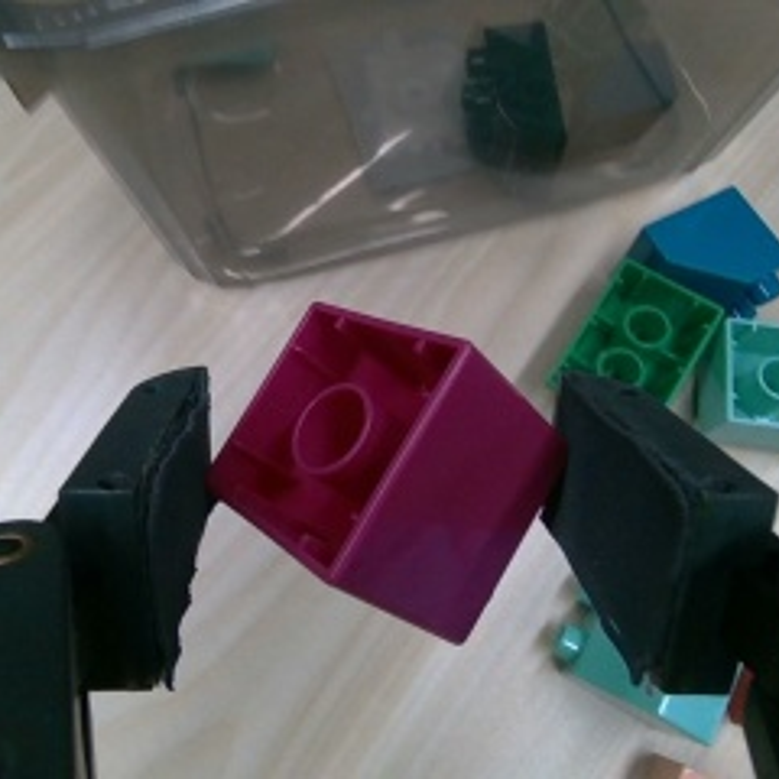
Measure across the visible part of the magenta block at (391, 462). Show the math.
Real span ≈ 3.1 cm
Edges: (325, 576), (460, 343)
Apparent span = √((460 - 325)² + (576 - 343)²) = 269 px
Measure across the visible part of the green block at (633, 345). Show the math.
Real span ≈ 3.1 cm
Edges: (591, 318), (686, 379)
Apparent span = √((686 - 591)² + (379 - 318)²) = 113 px
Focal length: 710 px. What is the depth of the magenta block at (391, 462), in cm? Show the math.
Distance from the camera = focal length × real span / apparent span = 710 × 3.1 / 269 = 8.2 cm
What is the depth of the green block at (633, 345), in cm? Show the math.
Distance from the camera = focal length × real span / apparent span = 710 × 3.1 / 113 = 19.5 cm
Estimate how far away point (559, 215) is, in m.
0.242
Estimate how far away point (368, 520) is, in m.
0.079
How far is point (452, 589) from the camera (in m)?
0.091
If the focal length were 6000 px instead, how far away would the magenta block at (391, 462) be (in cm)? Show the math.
Distance from the camera = focal length × real span / apparent span = 6000 × 3.1 / 269 = 69.1 cm
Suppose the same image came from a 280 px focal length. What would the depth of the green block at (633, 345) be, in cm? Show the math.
Distance from the camera = focal length × real span / apparent span = 280 × 3.1 / 113 = 7.7 cm
